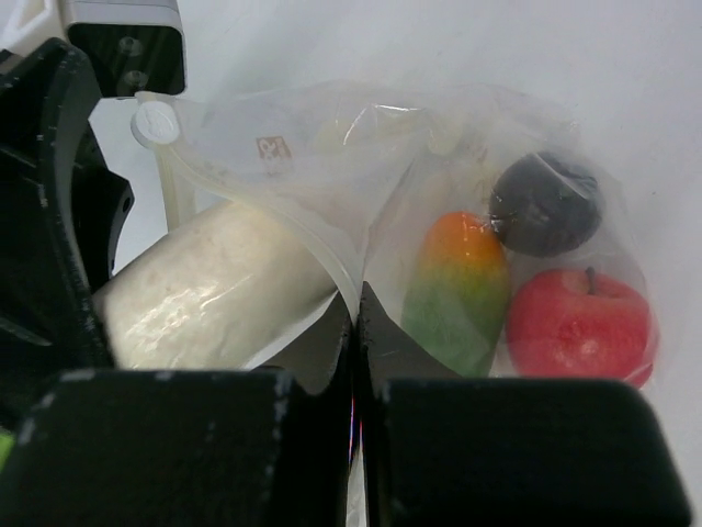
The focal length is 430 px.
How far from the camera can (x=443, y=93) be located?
34.7cm

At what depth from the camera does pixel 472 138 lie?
0.343 meters

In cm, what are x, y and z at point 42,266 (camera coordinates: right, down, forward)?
(-8.2, 0.4, 11.6)

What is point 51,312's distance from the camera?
0.113 meters

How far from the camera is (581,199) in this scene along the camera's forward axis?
0.982ft

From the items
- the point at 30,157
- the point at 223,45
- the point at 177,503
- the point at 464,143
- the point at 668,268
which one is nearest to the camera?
the point at 177,503

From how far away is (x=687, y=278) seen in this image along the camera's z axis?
28.4 centimetres

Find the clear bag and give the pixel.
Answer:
[329,143]

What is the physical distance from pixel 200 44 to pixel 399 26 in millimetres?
193

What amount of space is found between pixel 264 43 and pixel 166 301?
1.109ft

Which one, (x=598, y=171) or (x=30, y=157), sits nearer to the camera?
(x=30, y=157)

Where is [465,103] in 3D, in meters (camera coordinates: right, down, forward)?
(0.096, -0.119, 0.343)

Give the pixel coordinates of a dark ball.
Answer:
[545, 202]

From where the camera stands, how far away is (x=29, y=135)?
0.118 meters

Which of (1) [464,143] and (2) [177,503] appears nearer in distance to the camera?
(2) [177,503]

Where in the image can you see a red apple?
(576, 324)

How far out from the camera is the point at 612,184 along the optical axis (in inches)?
11.83

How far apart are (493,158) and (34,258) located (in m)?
0.302

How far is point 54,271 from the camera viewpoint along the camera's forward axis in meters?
0.116

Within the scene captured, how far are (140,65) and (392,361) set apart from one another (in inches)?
6.22
